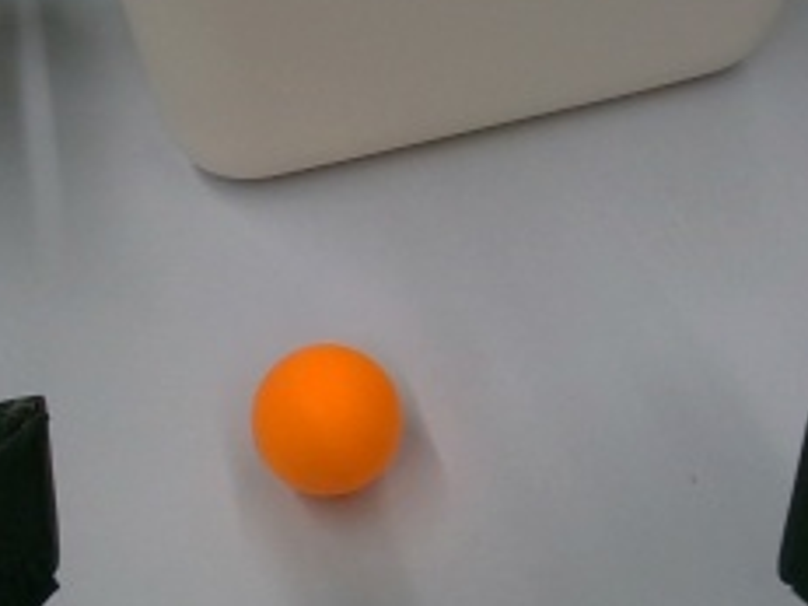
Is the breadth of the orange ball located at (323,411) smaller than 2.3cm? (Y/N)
N
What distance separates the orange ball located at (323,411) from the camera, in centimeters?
18.6
